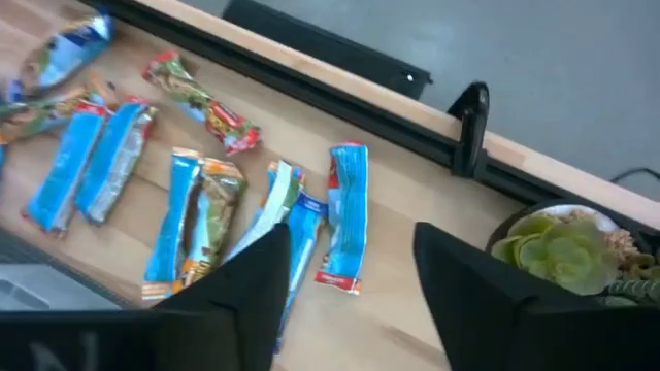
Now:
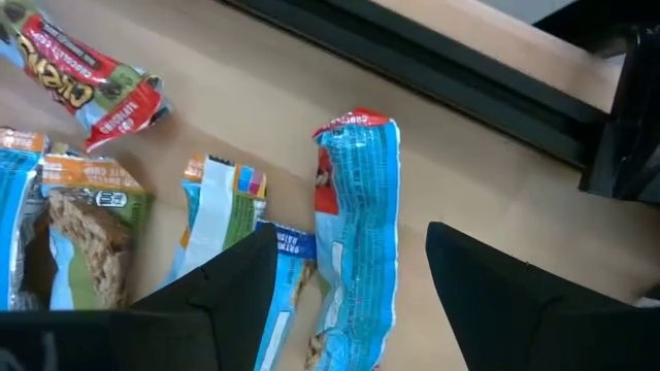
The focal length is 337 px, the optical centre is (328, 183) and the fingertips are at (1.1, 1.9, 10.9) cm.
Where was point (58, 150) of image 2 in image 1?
[210, 157]
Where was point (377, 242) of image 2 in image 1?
[356, 198]
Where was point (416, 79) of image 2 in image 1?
[374, 127]
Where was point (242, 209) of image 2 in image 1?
[293, 187]
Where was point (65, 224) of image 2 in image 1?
[209, 190]
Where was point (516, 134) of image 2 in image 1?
[422, 153]
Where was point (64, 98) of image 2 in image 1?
[220, 132]
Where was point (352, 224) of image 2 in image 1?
[345, 190]
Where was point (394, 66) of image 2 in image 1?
[364, 122]
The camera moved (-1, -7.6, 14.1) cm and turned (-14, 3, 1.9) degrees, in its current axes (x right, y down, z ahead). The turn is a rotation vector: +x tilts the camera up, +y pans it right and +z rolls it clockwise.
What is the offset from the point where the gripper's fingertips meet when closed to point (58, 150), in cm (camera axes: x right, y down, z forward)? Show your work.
Same point in image 1: (210, 157)
Lens distortion: small
With the camera's turn undone = (210, 157) rotated by (14, -3, -1.9) degrees = (181, 74)
Disparity in x = 181 - 58 = 123 px
Pixels from centre = 181 - 328 = -147 px
Depth = (focal length * move right - pixels from centre * move ahead) / disparity = (337 * (-1) - (-147) * 14.1) / 123 = (-337 - (-2072.7)) / 123 = 1735.7 / 123 = 14.1 cm
Right of the camera ~ -11.5 cm
Down from the camera ~ -1.4 cm
Offset = (right, down, depth) - fingertips = (-11.5, -1.4, 14.1) - (1.1, 1.9, 10.9) = (-12.6, -3.3, 3.2) cm
If I closed now, would that point be between the fingertips? no
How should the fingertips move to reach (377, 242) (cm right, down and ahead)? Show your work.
Same point in image 1: (356, 198)
Lens distortion: small
With the camera's turn undone = (356, 198) rotated by (14, -3, -1.9) degrees = (338, 114)
Disparity in y = 114 - 242 = -128 px
Pixels from centre = 114 - 183 = -69 px
Depth = (focal length * move down - pixels from centre * move ahead) / disparity = (337 * (-7.6) - (-69) * 14.1) / (-128) = (-2561.2 - (-972.9)) / (-128) = -1588.3 / (-128) = 12.4 cm
Right of the camera = (x - centre x) * depth / focal length = (377 - 328) * 12.4 / 337 = 1.8 cm
Down from the camera = (y - centre y) * depth / focal length = (242 - 183) * 12.4 / 337 = 2.2 cm
Offset = (right, down, depth) - fingertips = (1.8, 2.2, 12.4) - (1.1, 1.9, 10.9) = (0.7, 0.3, 1.5) cm
If I closed now, would that point be between the fingertips? maybe
